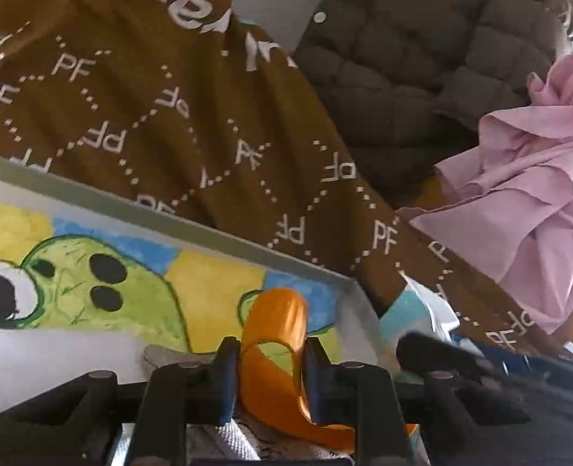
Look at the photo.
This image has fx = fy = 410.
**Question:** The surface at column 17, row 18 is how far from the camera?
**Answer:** About 245 mm from the camera.

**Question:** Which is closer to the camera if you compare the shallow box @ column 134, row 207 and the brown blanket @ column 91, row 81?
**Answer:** The shallow box is the nearer one.

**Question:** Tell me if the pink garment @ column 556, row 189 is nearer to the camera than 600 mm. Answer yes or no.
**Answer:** Yes

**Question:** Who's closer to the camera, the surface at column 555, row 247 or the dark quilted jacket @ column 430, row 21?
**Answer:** the surface at column 555, row 247

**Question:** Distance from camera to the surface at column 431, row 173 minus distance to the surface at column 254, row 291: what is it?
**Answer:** It's 256 mm farther away.

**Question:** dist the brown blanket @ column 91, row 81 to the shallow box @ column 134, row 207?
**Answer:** Approximately 130 mm.

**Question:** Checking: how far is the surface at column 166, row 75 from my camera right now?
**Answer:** Its depth is about 318 mm.

